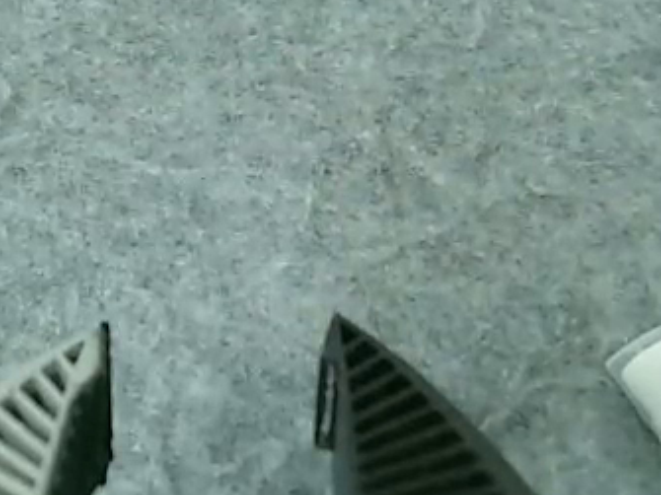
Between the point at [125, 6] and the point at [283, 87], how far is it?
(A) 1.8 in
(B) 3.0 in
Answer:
A
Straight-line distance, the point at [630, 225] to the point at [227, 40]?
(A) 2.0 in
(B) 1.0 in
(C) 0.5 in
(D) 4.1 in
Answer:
D
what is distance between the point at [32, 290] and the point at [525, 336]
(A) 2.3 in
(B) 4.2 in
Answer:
B
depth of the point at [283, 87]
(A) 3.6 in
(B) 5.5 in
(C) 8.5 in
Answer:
C
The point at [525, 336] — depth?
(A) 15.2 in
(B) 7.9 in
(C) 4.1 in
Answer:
B
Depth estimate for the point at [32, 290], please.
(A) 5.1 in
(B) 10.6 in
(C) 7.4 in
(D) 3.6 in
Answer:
C
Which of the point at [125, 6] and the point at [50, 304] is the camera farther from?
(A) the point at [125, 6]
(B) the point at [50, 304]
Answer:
A
